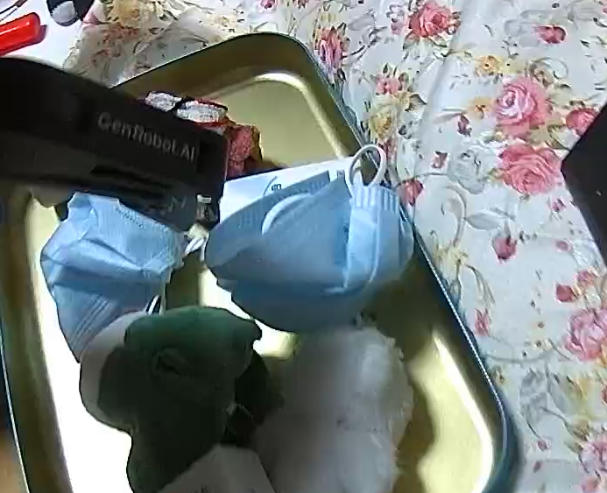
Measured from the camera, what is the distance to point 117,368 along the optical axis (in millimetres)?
244

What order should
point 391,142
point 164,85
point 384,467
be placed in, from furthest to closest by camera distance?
point 164,85, point 391,142, point 384,467

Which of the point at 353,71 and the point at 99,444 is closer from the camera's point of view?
the point at 99,444

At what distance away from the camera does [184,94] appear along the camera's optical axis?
1.255 ft

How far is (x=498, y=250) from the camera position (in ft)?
0.809

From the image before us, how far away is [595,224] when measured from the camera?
22.1 cm

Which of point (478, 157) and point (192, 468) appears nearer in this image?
point (192, 468)

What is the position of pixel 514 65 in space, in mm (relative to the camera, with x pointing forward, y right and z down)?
(271, 90, -82)

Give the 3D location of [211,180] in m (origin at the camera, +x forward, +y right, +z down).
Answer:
(0.177, -0.025, -0.018)

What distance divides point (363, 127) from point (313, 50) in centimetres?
7.3

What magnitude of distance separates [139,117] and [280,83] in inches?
9.17

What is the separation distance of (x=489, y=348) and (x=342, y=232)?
0.074m

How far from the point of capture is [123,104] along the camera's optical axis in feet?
0.497

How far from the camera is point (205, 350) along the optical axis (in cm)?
24.3

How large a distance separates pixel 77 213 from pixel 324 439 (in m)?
0.164

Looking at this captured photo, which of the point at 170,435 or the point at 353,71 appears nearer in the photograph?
the point at 170,435

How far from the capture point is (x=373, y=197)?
0.253 m

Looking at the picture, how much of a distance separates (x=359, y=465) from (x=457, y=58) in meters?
0.184

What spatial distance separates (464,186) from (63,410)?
0.210m

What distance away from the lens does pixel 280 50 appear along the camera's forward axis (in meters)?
0.370

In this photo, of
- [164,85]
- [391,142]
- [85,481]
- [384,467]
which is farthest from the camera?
[164,85]

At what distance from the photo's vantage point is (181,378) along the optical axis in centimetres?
23.8

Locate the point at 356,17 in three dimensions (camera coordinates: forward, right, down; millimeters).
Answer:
(333, 26, -123)
